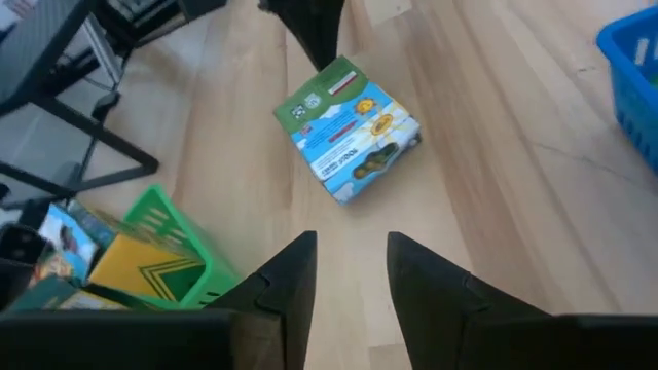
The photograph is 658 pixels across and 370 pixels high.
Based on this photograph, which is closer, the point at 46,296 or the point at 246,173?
the point at 46,296

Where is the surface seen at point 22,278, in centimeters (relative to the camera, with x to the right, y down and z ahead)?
(-34.3, 10.3, 37.3)

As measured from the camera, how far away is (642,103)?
0.427ft

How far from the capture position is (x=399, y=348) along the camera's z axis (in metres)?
0.17

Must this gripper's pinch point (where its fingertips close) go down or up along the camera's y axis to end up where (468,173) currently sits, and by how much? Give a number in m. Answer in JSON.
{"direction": "up", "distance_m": 0.027}

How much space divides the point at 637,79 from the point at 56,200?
1.915 feet

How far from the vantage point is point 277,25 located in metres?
0.40

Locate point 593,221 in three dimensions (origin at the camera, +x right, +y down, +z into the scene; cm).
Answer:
(13.1, 1.7, 16.1)

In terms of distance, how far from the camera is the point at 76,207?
200mm

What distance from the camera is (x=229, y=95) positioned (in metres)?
0.38

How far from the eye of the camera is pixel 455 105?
0.23 metres

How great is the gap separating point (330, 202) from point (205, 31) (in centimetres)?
39.8

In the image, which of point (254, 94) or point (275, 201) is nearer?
point (275, 201)

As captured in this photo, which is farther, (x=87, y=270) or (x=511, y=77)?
(x=511, y=77)

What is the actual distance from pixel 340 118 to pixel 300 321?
0.589 ft

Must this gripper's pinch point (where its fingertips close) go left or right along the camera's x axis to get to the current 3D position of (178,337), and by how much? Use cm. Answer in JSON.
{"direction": "left", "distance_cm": 2.5}

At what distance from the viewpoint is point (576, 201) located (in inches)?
6.62

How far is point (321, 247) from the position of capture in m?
0.23

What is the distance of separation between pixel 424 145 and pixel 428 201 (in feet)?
0.14

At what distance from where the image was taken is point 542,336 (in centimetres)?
4.2

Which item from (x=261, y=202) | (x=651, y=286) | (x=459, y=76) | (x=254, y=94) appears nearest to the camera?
(x=651, y=286)

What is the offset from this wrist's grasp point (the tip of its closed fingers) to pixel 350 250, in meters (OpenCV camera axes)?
(0.005, 0.023, 0.106)

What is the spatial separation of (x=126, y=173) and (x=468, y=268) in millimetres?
389

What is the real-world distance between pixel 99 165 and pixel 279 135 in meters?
0.30

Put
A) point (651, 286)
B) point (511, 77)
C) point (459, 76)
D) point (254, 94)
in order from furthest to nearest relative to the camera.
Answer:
point (254, 94) > point (459, 76) > point (511, 77) > point (651, 286)

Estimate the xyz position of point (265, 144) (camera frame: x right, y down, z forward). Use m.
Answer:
(-0.055, -0.039, 0.305)

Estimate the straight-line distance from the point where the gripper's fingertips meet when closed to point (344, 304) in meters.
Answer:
0.10
